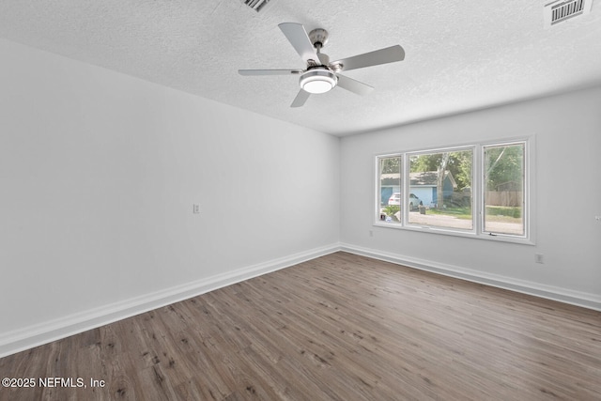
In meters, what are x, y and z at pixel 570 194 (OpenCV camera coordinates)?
(3.39, -0.07, 2.88)

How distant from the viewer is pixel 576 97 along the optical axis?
283 cm

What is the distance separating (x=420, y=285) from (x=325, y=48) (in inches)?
129

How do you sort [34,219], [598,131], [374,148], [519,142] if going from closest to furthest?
[34,219]
[598,131]
[519,142]
[374,148]

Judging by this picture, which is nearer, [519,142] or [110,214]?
[110,214]

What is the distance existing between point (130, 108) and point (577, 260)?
18.4ft

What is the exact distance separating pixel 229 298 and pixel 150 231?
1.26m

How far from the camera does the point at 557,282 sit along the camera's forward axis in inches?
116

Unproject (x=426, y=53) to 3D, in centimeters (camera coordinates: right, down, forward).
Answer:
(116, -134, 210)

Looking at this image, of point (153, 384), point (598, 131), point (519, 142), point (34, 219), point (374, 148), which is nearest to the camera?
point (153, 384)

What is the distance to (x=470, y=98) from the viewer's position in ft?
10.0

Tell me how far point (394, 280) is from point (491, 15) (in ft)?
10.4

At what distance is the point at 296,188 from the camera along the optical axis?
4.42m

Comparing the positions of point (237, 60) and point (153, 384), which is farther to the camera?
point (237, 60)

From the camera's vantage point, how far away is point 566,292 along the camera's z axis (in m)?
2.88

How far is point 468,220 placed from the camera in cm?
375

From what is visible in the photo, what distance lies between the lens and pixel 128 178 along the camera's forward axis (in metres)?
2.56

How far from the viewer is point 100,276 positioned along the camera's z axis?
7.86 feet

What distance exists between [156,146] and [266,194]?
1719 mm

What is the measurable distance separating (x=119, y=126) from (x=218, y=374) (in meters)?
2.62

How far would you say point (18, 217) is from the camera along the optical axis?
2.01m

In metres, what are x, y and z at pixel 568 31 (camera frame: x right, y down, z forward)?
(2.11, -1.33, 1.81)

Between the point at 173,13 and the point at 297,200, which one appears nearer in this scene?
the point at 173,13
